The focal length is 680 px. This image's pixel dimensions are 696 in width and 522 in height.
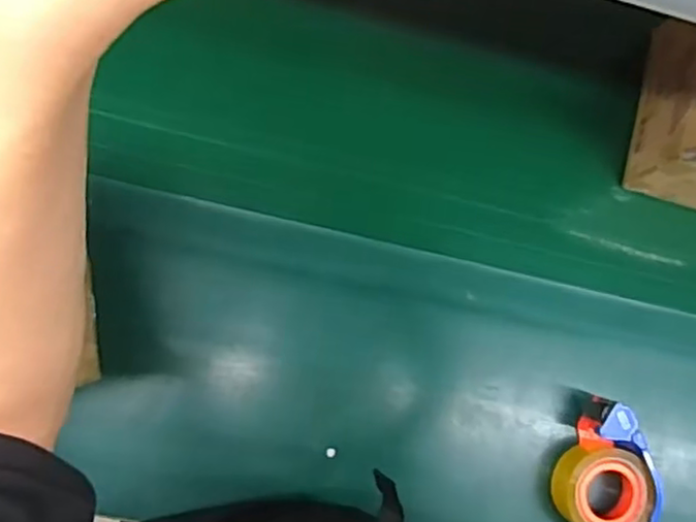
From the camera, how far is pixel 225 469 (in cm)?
76.9

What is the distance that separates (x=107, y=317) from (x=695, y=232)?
0.685m

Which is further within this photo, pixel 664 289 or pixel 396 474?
pixel 664 289

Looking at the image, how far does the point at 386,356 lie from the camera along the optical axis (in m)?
0.775

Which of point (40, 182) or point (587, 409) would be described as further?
point (587, 409)

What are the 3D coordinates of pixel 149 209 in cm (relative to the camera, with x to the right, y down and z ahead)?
(-20.8, -5.1, 73.8)

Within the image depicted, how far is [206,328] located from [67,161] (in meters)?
0.579

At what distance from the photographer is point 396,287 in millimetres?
774

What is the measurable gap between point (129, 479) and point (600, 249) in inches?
25.92

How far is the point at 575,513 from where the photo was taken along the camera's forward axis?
0.701 m

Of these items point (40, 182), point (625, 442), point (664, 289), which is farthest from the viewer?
point (664, 289)

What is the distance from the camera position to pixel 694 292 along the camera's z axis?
2.712 ft

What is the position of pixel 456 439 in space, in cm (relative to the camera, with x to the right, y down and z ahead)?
(12.4, 20.4, 75.6)

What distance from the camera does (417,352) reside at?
0.771 m

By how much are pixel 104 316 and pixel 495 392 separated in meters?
0.434

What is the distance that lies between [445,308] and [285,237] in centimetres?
19.7

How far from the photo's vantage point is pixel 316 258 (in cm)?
78.0

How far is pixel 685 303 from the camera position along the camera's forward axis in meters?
0.841

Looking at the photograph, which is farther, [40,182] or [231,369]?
[231,369]

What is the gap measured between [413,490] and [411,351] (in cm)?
15.8

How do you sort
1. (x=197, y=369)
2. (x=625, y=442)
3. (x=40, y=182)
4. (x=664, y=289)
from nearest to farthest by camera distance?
1. (x=40, y=182)
2. (x=625, y=442)
3. (x=197, y=369)
4. (x=664, y=289)

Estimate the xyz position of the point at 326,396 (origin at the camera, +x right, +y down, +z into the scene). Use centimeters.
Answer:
(-2.4, 15.8, 78.2)

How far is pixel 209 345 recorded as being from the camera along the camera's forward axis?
2.551 ft
